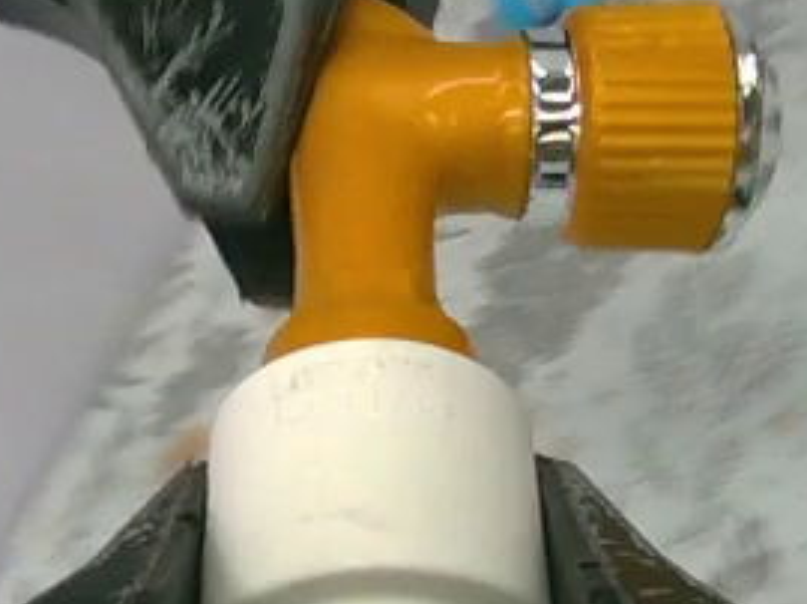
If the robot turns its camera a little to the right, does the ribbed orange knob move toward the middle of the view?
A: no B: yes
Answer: B
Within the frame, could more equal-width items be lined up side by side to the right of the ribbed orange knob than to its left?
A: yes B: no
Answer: B
